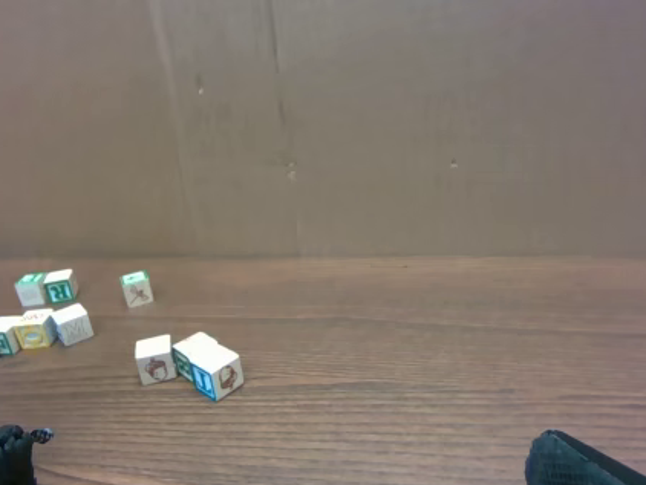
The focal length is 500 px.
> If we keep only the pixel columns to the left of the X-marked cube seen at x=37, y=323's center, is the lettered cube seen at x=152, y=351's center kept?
no
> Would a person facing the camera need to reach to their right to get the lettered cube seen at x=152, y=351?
yes
